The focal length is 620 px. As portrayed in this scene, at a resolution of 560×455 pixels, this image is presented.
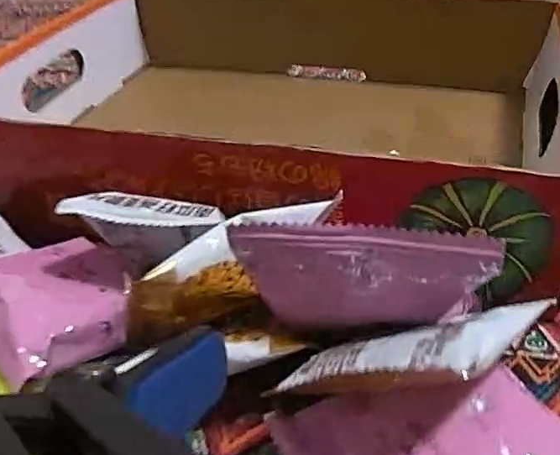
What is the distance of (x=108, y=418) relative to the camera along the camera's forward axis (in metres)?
0.081

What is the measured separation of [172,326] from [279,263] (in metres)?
0.050

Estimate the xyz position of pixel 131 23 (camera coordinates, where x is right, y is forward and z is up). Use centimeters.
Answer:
(-12.4, 47.1, 15.7)

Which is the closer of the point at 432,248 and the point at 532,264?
the point at 432,248

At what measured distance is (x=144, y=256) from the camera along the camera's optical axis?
0.769ft

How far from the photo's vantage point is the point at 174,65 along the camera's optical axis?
49.4cm

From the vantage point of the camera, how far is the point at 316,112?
409 mm

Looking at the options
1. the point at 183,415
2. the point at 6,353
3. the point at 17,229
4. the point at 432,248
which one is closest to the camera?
the point at 183,415

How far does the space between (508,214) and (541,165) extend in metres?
0.086

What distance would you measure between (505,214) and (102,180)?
169 mm

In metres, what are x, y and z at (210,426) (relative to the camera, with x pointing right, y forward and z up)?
(-0.027, 0.215, -0.070)

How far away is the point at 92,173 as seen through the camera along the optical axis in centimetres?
26.7

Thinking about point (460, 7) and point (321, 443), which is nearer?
point (321, 443)

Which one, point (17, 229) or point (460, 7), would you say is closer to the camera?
point (17, 229)

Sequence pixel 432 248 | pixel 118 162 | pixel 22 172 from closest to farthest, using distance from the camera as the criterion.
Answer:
pixel 432 248 < pixel 118 162 < pixel 22 172

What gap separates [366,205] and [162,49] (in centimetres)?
32.1

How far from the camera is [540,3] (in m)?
0.364

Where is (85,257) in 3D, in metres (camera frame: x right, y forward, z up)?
(-0.082, 0.253, -0.013)

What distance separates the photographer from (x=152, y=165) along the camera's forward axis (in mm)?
252

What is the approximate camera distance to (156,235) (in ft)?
0.712

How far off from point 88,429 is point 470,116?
1.166ft

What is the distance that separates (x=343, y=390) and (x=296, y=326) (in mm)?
27

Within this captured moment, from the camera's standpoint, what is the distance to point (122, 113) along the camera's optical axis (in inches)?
17.17
